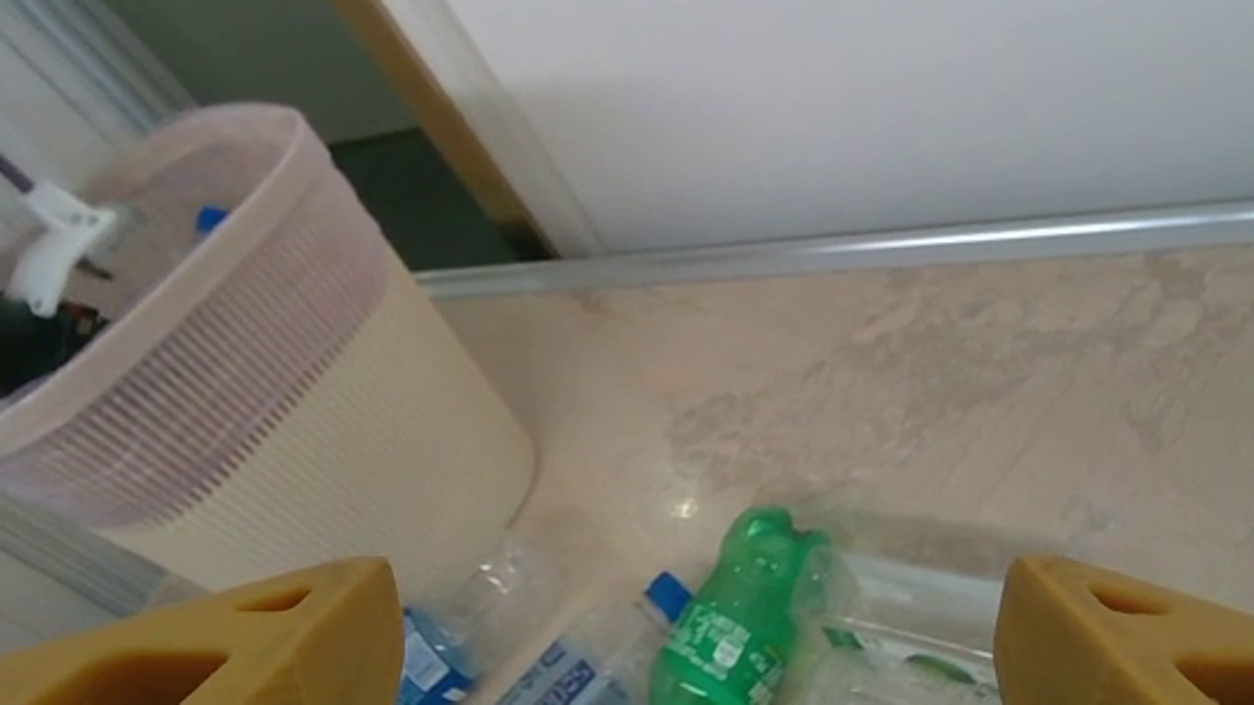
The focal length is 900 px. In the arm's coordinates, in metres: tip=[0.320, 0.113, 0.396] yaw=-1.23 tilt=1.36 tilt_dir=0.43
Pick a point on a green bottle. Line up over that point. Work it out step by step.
Green bottle: at (733, 646)
Where the gripper would land: below the image
Offset right in the image ~ -0.121 m
Offset up in the image ~ 0.174 m
Image right, in the arm's axes = (cos(yaw), sin(yaw)) = (cos(-1.23), sin(-1.23)) = (0.334, -0.942)
Image up, in the arm's axes = (-sin(yaw), cos(yaw)) = (0.942, 0.334)
Move = offset right * image right + offset up * image up = -0.121 * (0.334, -0.942) + 0.174 * (0.942, 0.334) = (0.123, 0.172) m
Goal = tip + move = (0.320, 0.113) + (0.123, 0.172) = (0.443, 0.285) m
Distance to move = sqrt(0.123**2 + 0.172**2) = 0.211 m
Already lined up (within 0.02 m)? 0.211 >= 0.02, so no
